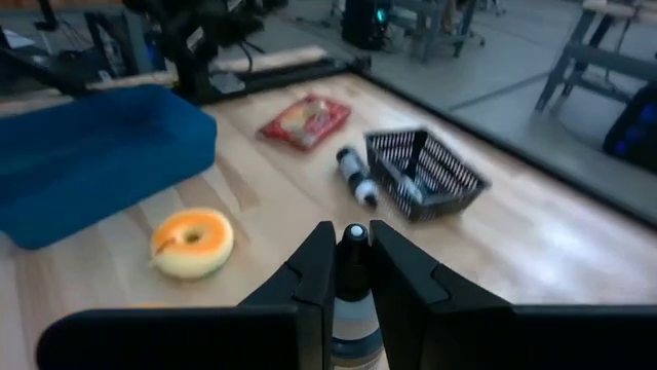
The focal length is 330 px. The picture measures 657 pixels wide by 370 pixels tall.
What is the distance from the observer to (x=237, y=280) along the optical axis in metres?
0.343

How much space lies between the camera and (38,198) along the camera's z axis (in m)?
0.315

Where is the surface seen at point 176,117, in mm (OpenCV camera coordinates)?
(-232, -102, 513)

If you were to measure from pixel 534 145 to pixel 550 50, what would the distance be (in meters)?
2.563

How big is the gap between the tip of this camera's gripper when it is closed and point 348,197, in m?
0.348

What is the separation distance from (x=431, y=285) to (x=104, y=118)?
1.872 ft

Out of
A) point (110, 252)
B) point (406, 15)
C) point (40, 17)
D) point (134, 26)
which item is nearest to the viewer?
point (110, 252)

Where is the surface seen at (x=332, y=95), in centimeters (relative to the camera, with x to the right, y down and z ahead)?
(1.0, -18.7, 70.4)

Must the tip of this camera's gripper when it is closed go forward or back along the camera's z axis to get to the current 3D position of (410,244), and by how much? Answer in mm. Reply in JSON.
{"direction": "back", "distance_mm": 22}

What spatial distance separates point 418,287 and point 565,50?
3.318 meters

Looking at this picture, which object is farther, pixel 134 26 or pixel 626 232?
pixel 134 26

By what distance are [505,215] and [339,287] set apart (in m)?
0.433

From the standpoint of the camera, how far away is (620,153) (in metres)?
2.254

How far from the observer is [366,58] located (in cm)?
81.3

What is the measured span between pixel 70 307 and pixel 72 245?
8.1 cm

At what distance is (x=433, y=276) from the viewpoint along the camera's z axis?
6.9 centimetres

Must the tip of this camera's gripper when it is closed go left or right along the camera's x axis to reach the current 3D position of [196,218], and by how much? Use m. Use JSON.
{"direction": "left", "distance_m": 0.152}

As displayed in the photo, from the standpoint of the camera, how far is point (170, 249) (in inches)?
12.89

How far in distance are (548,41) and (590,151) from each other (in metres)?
2.724

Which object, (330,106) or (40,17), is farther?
(40,17)

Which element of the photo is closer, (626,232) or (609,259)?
(609,259)

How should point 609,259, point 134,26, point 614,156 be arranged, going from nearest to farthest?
point 609,259, point 134,26, point 614,156

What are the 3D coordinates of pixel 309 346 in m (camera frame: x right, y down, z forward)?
(-0.002, 0.021, 0.043)

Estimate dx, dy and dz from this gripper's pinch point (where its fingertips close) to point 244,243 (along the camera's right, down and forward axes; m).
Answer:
(-0.104, 0.048, 0.271)

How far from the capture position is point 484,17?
197.51 inches

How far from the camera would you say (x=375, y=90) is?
2.438 feet

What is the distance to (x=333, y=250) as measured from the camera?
0.083 metres
